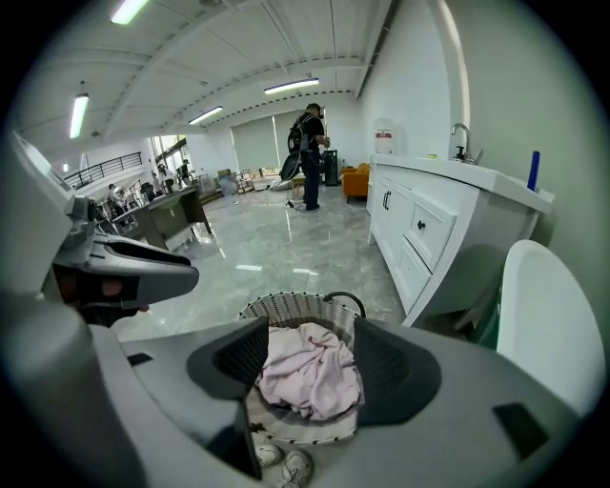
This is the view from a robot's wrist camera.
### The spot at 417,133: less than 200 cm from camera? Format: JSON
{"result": true}

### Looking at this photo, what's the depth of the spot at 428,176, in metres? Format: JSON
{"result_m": 0.400}

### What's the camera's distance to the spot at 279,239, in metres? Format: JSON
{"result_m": 1.632}

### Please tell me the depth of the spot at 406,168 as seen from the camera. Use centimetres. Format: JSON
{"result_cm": 54.9}

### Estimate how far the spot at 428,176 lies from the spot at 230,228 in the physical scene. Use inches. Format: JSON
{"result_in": 95.2}

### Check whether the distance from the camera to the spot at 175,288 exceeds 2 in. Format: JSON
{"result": true}

